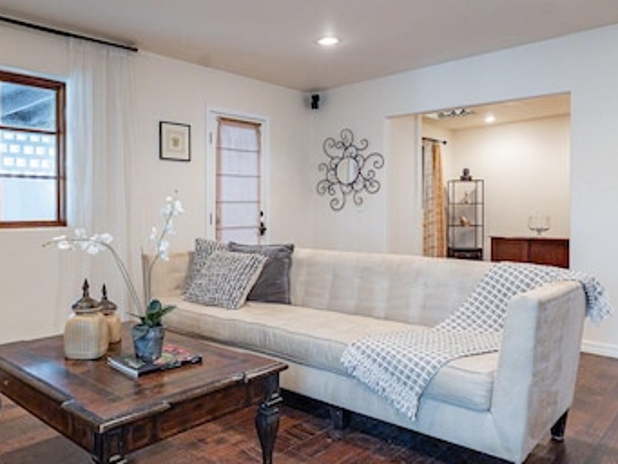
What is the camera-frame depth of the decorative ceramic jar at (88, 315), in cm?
215.5
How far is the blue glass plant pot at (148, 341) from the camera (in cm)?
205.7
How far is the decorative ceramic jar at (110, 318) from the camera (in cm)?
228.5
